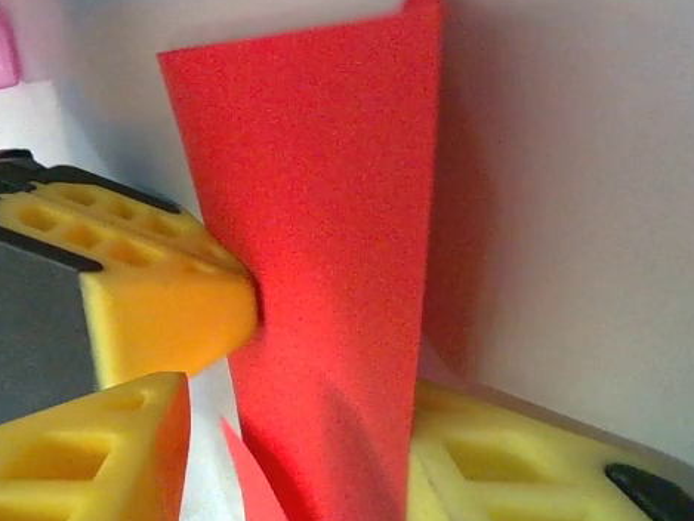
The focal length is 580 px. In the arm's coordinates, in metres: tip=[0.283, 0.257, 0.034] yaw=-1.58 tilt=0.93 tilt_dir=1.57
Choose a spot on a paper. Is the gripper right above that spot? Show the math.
Paper: pixel (318, 221)
Where the gripper would land: (346, 362)
Offset right in the image ≈ -0.010 m
Offset up in the image ≈ 0.023 m
Image right, in the arm's axes = (cos(yaw), sin(yaw)) = (cos(-1.58), sin(-1.58)) = (-0.009, -1.000)
Image up, in the arm's axes = (-sin(yaw), cos(yaw)) = (1.000, -0.009)
Move = offset right × image right + offset up × image up = -0.010 × (-0.009, -1.000) + 0.023 × (1.000, -0.009) = (0.023, 0.010) m
New position = tip + move = (0.283, 0.257) + (0.023, 0.010) = (0.306, 0.267) m
Length of the move = √(0.023² + 0.010²) = 0.025 m
Lined up (within 0.02 m)? 0.025 ≥ 0.02, so no
